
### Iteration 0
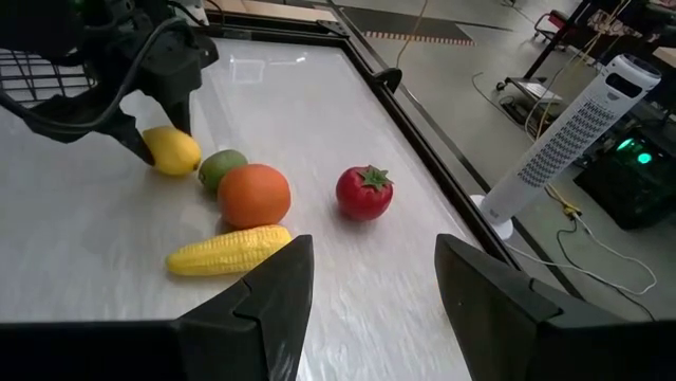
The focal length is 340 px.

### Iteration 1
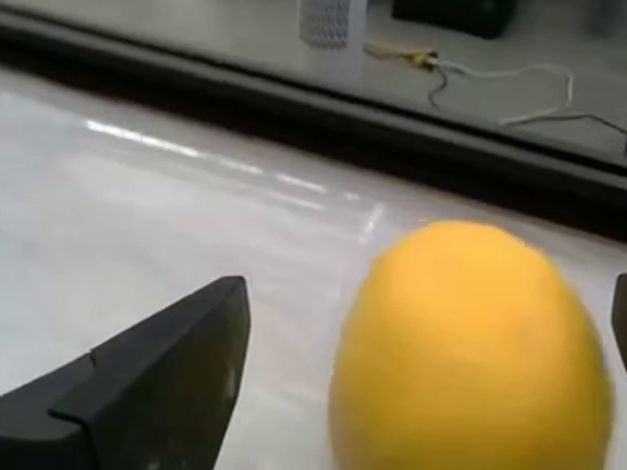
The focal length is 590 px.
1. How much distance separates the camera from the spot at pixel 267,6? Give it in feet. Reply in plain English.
It's 8 ft away.
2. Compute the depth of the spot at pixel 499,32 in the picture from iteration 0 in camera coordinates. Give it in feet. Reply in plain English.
Its depth is about 14 ft.
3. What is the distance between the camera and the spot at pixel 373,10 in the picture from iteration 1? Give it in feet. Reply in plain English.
The depth is 8 ft.
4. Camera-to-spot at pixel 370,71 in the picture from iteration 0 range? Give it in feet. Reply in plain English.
It's roughly 2 ft from the lens.
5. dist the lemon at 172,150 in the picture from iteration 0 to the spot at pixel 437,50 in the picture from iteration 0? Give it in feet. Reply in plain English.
About 11 ft apart.
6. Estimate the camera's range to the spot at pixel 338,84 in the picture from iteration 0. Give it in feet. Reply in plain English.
2 ft, roughly.
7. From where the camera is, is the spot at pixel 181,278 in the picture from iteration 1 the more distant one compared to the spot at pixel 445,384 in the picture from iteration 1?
Yes
